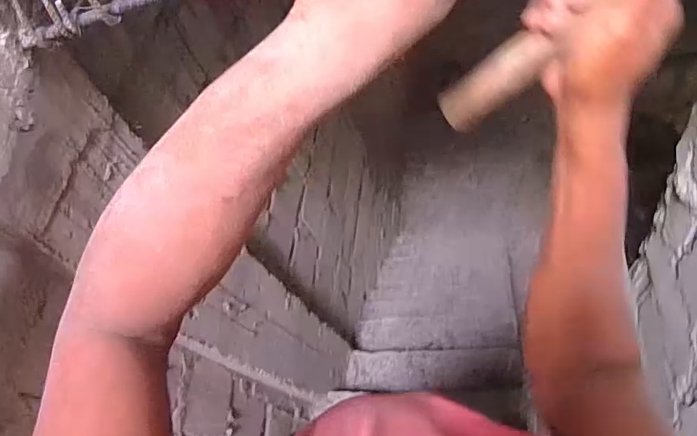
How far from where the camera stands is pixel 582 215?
12.45 inches

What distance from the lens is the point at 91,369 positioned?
0.750 feet

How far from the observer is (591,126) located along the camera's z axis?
0.927 feet

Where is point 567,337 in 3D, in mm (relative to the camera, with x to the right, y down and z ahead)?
(165, 97, 345)

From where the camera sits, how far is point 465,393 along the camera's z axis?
1.67m

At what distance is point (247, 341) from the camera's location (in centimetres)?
121.9

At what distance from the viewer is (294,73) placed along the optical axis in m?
0.23

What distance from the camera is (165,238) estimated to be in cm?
25.4

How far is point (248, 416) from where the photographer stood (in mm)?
1272

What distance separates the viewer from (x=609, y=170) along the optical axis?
11.65 inches
